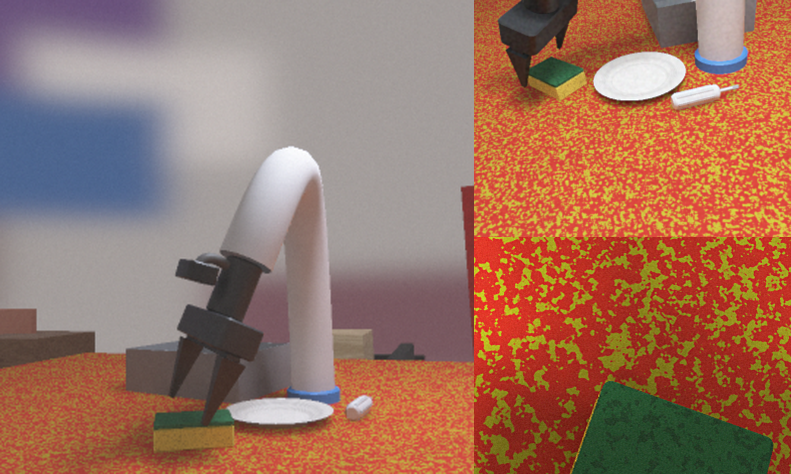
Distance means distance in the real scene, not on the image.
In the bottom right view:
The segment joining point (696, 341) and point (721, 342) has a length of 0.4 in.
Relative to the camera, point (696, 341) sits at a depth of 8.6 in.
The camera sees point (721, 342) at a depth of 8.7 in.
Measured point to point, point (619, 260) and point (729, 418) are 3.3 in apart.
